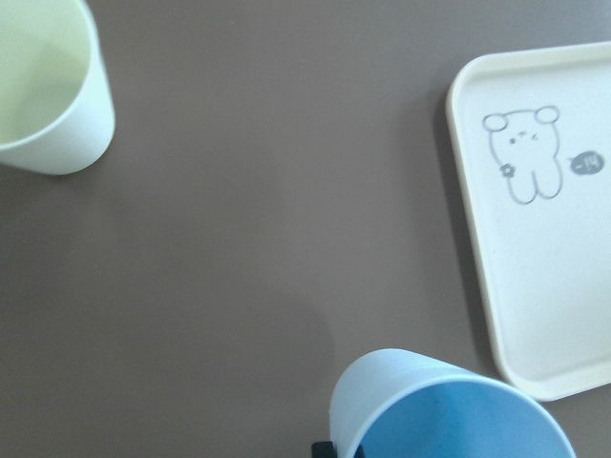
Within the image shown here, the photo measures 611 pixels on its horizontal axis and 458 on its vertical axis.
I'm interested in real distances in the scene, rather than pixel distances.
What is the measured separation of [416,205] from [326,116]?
3.15 inches

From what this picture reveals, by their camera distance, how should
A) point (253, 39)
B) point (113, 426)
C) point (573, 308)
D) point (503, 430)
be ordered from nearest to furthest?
point (503, 430) → point (113, 426) → point (253, 39) → point (573, 308)

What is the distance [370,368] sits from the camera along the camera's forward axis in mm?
192

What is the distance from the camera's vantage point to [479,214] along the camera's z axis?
0.953ft

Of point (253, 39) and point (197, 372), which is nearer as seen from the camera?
point (197, 372)

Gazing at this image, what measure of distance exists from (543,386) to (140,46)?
327 mm

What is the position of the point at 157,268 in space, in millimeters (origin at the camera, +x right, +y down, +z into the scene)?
(-84, 21, 250)

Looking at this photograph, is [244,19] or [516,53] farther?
[516,53]

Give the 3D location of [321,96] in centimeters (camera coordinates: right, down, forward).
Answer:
(1.0, -8.5, 27.9)

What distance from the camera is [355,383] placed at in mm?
190

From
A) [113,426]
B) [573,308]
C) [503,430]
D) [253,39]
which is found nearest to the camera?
[503,430]

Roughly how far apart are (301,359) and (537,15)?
0.955 feet

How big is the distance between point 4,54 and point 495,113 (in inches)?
11.37

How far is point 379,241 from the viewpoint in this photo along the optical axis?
27.6cm

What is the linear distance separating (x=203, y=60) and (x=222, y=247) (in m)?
0.11

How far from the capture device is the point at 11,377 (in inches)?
9.10

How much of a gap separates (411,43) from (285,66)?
0.09m

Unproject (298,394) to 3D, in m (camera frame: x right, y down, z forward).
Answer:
(-0.004, 0.094, 0.257)

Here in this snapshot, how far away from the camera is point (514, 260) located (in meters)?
0.29

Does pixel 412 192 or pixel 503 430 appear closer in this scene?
pixel 503 430

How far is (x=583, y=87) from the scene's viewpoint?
0.32 m

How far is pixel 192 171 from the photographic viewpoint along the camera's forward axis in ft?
0.85

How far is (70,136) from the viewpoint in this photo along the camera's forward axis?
18.7cm
